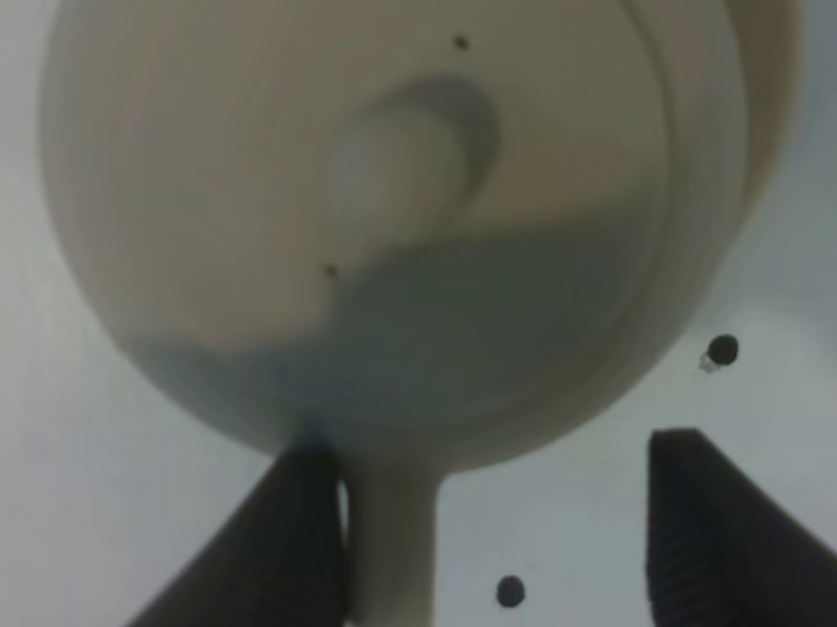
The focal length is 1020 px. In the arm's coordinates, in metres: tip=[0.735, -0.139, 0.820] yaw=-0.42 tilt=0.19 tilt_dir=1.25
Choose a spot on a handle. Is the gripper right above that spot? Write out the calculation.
Handle: at (395, 549)
Where the gripper would land: (461, 324)
Error right in the picture ≈ -0.009 m
Error up in the picture ≈ -0.006 m
Picture right, in the arm's axes = (cos(yaw), sin(yaw)) = (cos(-0.42), sin(-0.42)) = (0.913, -0.408)
Picture up, in the arm's axes = (-sin(yaw), cos(yaw)) = (0.408, 0.913)
Move = error right × picture right + error up × picture up = -0.009 × (0.913, -0.408) + (-0.006) × (0.408, 0.913) = (-0.011, -0.002) m
Target = tip + move = (0.735, -0.139) + (-0.011, -0.002) = (0.724, -0.141) m
Length of the move = √((-0.011)² + (-0.002)²) = 0.011 m
Lined up (within 0.02 m)? 0.011 < 0.02, so yes
